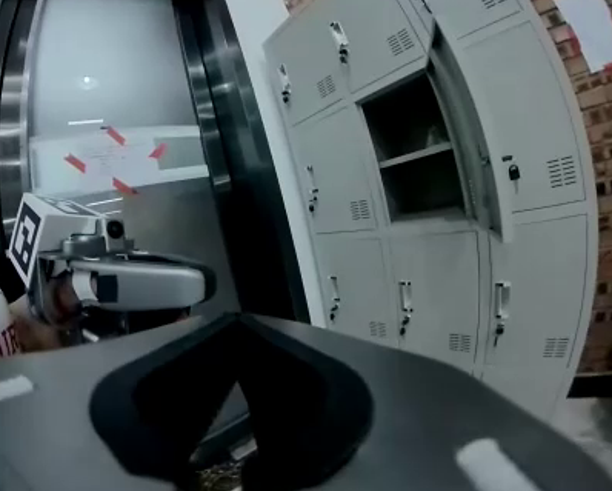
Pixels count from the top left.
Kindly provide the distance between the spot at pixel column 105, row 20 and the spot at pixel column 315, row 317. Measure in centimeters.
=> 171.4 centimeters
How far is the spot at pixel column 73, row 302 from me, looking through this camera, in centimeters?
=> 11.1 centimeters
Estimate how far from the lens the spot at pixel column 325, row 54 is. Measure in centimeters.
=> 67.2 centimeters
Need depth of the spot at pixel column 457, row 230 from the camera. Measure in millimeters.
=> 627 millimeters
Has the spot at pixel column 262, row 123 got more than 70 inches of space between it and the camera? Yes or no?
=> no
